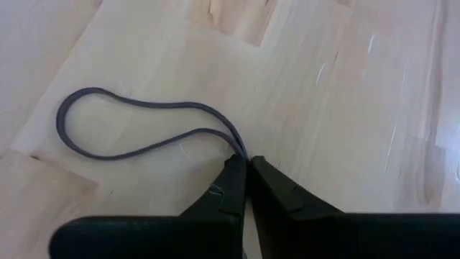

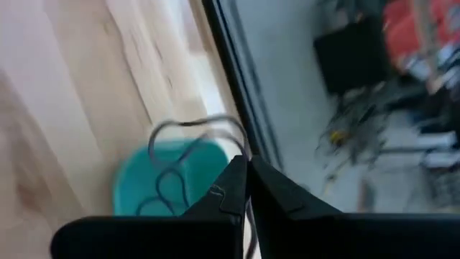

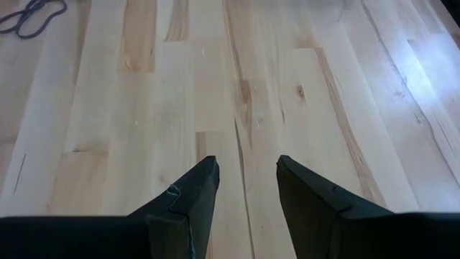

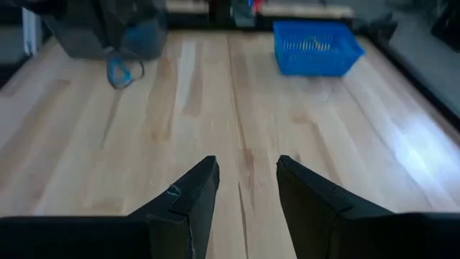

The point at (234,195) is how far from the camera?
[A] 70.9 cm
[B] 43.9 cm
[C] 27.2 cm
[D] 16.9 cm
[C] 27.2 cm

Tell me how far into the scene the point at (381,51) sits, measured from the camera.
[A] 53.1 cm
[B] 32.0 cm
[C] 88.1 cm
[A] 53.1 cm

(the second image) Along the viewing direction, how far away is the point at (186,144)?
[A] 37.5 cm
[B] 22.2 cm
[B] 22.2 cm

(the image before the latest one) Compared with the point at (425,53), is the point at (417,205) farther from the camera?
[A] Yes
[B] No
[B] No

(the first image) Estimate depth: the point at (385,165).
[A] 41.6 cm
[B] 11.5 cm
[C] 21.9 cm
[B] 11.5 cm

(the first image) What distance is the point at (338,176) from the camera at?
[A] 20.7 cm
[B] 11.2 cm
[B] 11.2 cm

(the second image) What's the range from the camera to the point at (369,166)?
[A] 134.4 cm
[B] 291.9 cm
[B] 291.9 cm

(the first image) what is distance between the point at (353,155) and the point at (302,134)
2.7 cm

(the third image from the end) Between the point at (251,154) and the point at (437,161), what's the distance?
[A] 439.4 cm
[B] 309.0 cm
[B] 309.0 cm

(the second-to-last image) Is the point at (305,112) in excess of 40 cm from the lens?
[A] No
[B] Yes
[A] No

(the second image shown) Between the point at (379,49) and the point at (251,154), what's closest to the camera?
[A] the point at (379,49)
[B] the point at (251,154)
[B] the point at (251,154)

